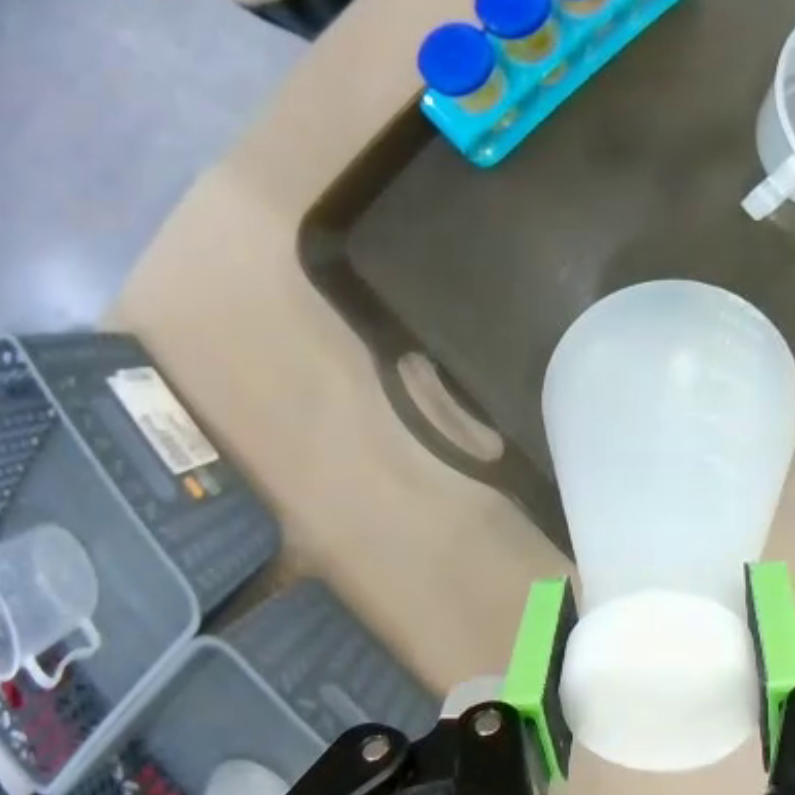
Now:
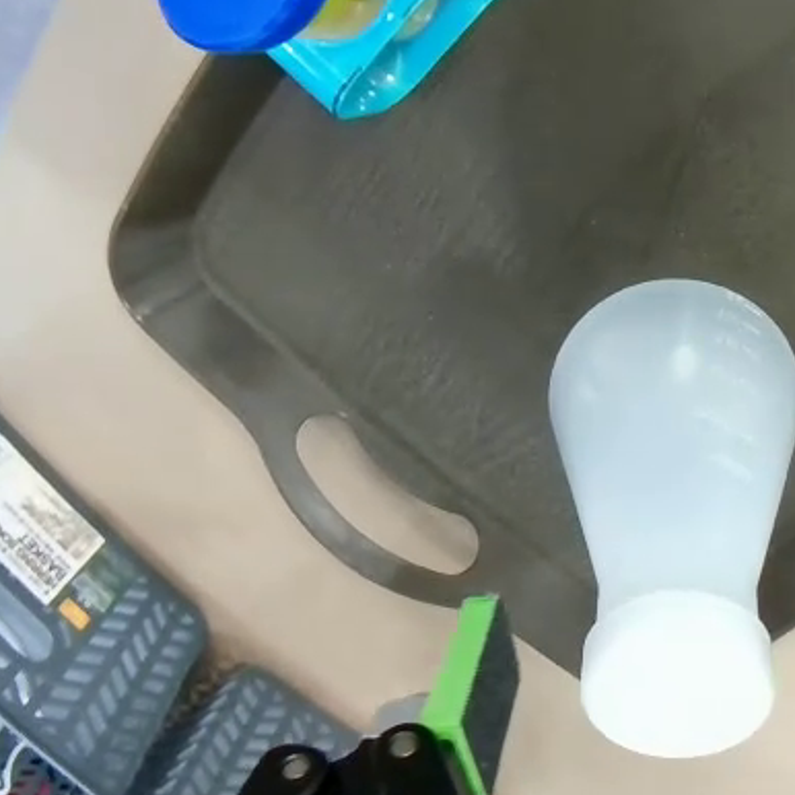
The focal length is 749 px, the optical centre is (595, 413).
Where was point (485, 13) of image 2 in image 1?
[540, 124]
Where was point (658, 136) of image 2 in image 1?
[628, 194]
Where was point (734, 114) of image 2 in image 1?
[670, 182]
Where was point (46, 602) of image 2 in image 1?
[175, 472]
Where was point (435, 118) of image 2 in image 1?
[508, 179]
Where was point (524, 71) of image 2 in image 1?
[559, 156]
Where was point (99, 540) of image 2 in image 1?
[215, 455]
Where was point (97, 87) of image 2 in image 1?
[298, 140]
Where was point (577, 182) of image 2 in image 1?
[583, 218]
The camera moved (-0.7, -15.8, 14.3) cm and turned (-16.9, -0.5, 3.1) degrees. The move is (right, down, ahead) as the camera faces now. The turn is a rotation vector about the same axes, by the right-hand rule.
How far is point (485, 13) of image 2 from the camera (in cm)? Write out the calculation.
Same point in image 1: (540, 124)
Lens distortion: too large to triangulate
Estimated depth ≈ 20.8 cm
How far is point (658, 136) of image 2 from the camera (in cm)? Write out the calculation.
Same point in image 1: (628, 194)
Lens distortion: too large to triangulate
Estimated depth ≈ 22.2 cm
